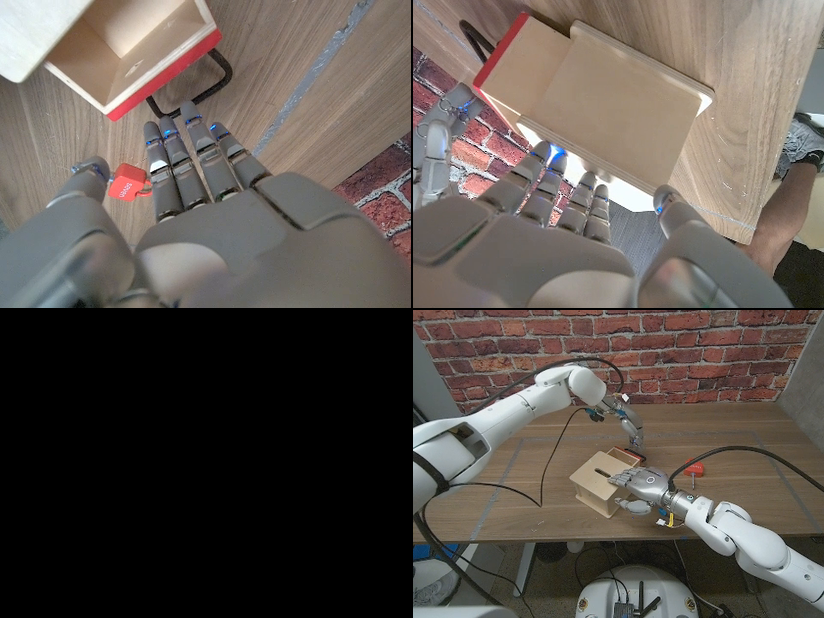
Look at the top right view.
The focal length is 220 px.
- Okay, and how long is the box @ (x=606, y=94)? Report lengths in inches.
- Approximately 7.7 inches
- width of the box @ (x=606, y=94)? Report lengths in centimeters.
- Approximately 10.9 centimeters
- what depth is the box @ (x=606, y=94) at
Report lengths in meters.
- Approximately 0.199 meters
